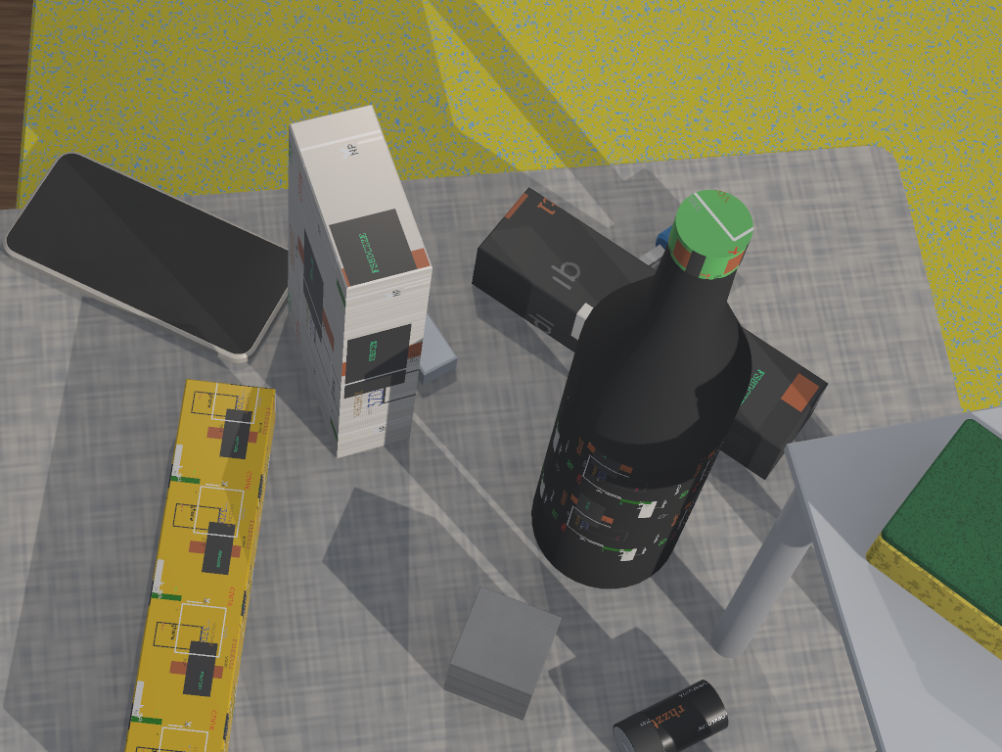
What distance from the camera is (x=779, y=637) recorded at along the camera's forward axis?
1044 mm

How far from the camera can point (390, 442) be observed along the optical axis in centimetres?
106.8

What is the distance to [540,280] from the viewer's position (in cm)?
107.4

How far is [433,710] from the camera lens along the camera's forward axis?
101.1 cm

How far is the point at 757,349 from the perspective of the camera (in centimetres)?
106.9

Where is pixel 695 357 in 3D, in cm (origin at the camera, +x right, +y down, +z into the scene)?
(8.0, -0.7, 85.3)

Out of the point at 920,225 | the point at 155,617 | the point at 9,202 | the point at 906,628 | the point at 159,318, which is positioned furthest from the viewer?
the point at 9,202

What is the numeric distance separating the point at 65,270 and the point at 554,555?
0.972ft

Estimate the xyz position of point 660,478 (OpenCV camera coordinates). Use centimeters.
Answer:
(7.1, 4.5, 92.0)

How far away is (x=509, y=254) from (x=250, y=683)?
10.10 inches

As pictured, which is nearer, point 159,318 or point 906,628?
point 906,628

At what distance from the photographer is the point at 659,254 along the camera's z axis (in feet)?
3.674

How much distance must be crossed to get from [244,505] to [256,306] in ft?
0.417

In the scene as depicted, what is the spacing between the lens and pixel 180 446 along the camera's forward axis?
1019 mm

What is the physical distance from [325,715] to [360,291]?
8.86 inches

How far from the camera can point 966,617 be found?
808 millimetres

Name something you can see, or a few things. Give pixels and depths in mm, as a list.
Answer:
- box (355,278): 902 mm
- phone (152,257): 1096 mm

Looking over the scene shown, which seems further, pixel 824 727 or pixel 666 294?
pixel 824 727
